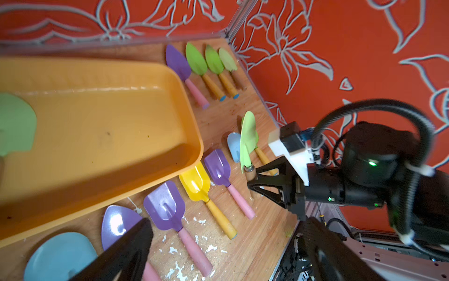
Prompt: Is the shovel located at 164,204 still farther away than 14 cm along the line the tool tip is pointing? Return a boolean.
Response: True

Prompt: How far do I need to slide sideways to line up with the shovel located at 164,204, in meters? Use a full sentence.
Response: To line the gripper up with the shovel located at 164,204, it needs to move 0.134 m left.

